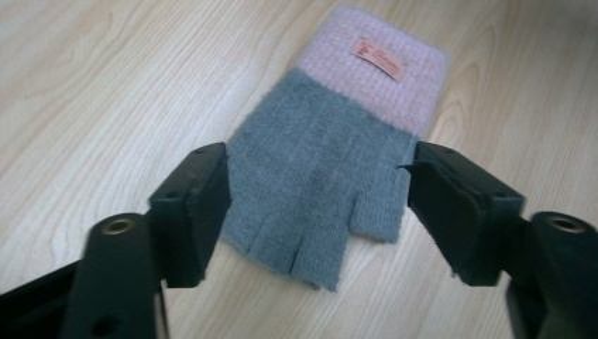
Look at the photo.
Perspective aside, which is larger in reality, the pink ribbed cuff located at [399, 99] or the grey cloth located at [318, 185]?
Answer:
The grey cloth.
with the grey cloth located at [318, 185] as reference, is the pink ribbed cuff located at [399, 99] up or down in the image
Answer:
Up.
